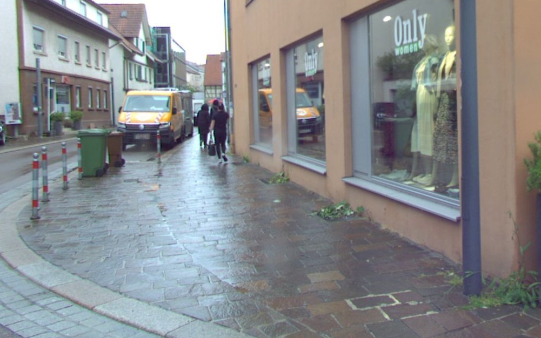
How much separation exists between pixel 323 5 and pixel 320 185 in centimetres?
280

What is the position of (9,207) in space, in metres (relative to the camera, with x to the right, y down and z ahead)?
(-4.15, 0.56, 9.22)

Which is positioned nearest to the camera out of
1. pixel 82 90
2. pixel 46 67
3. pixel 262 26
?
pixel 262 26

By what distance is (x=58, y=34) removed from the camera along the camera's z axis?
3230 centimetres

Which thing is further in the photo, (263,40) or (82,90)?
(82,90)

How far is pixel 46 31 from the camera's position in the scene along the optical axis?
1208 inches

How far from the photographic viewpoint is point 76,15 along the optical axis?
3425 centimetres

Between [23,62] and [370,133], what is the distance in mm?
25238

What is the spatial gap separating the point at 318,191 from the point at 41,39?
26213 millimetres

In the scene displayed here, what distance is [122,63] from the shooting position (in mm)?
47217

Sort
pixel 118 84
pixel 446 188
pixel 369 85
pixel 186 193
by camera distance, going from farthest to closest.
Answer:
pixel 118 84, pixel 186 193, pixel 369 85, pixel 446 188

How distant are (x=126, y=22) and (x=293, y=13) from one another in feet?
148

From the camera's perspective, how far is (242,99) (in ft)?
52.0

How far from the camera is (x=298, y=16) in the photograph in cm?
951

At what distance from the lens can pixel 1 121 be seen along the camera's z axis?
27.7m

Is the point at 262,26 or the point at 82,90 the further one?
the point at 82,90

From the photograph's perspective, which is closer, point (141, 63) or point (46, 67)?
point (46, 67)

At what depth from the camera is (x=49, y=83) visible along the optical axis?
1161 inches

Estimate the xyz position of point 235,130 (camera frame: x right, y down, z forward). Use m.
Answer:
(-1.10, -1.23, 17.55)

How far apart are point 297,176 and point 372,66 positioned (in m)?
3.81

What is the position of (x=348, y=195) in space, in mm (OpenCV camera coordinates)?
(1100, 352, 7545)

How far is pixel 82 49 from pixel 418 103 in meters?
34.0

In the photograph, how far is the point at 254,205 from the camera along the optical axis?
15.2 m
